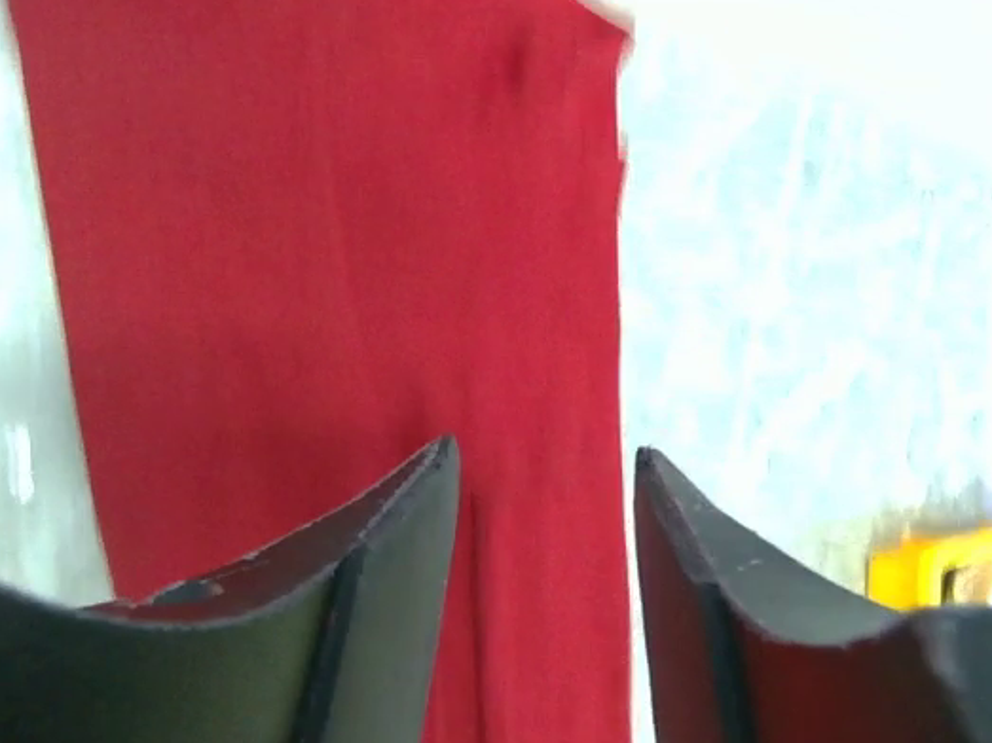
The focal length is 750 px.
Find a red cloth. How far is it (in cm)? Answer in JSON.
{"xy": [325, 139], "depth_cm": 31.3}
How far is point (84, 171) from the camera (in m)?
0.26
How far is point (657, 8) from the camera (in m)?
0.44
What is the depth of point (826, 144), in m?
0.56
